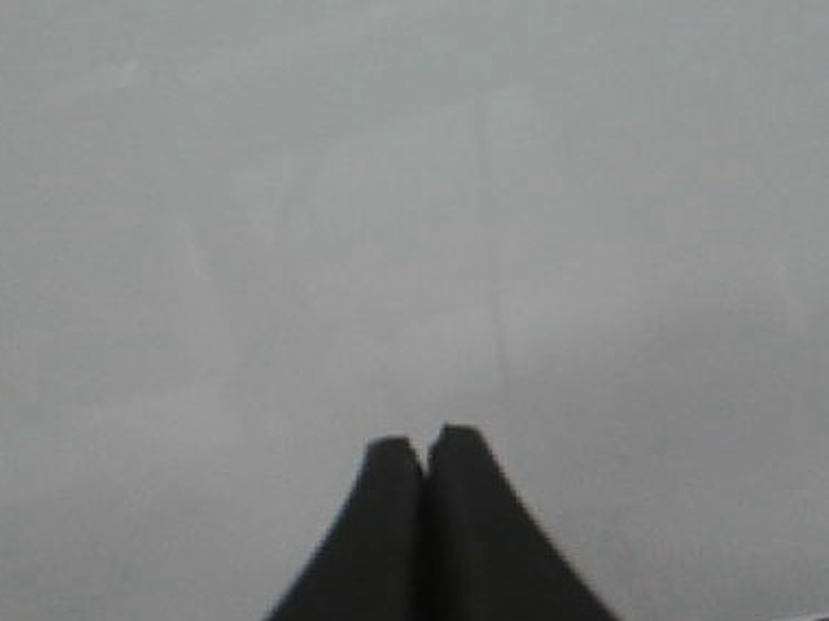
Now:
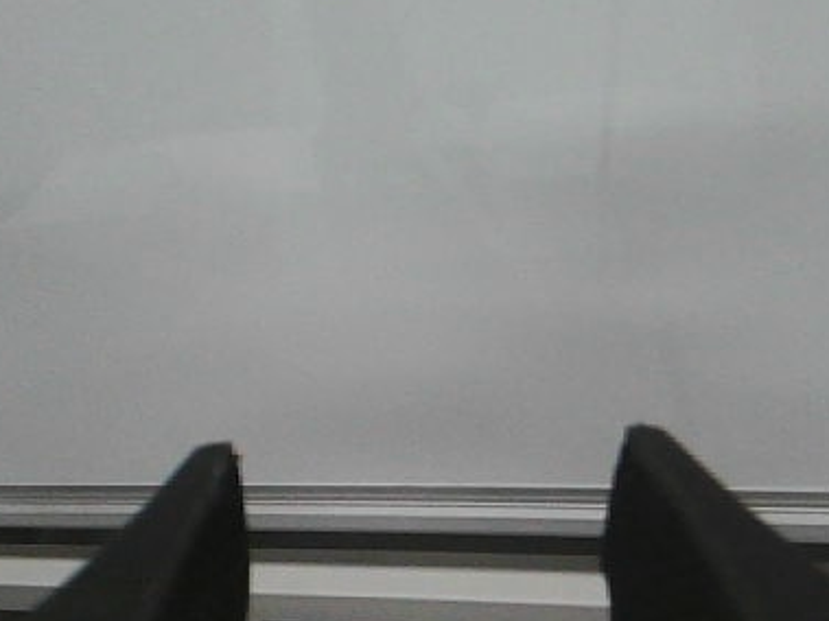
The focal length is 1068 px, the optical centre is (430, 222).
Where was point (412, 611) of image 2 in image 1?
out of view
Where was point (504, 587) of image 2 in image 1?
out of view
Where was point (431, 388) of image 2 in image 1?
hidden
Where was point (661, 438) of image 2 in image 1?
on the gripper
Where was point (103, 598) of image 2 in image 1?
on the gripper
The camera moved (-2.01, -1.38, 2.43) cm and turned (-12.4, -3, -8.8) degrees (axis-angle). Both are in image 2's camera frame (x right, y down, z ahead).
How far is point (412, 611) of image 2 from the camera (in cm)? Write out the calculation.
In image 1: out of view, so can't triangulate
Estimated depth ≈ 39.1 cm
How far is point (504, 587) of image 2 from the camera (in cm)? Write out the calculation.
In image 1: out of view, so can't triangulate
Estimated depth ≈ 37.6 cm
